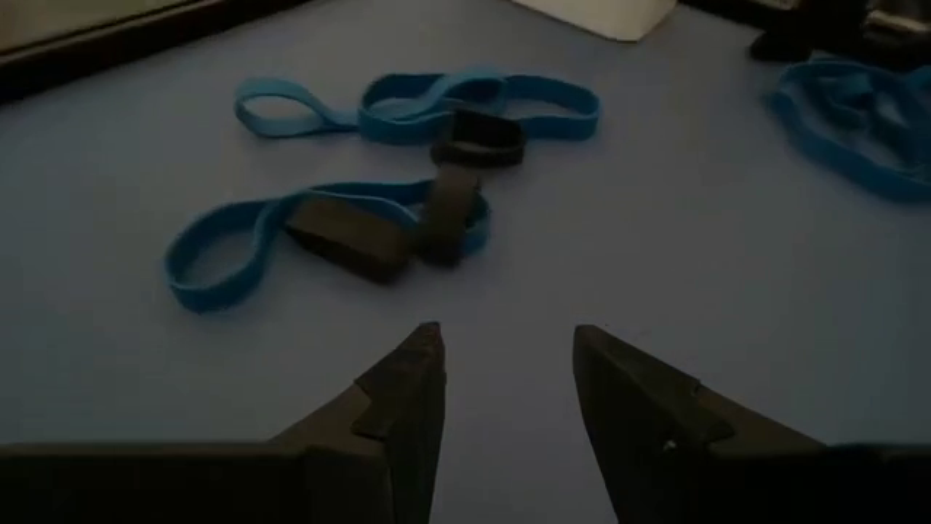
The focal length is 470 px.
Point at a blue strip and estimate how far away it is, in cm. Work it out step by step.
Pixel: (402, 115)
Endpoints: (236, 113), (598, 101)
Size in pixels = √((598 − 236)² + (113 − 101)²) = 362 px
True size ≈ 21.2 cm
Distance from the camera = focal length × true size / size in pixels = 470 × 21.2 / 362 = 27.5 cm
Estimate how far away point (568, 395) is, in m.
0.178
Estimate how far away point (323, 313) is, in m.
0.188
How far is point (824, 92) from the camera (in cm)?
35.3
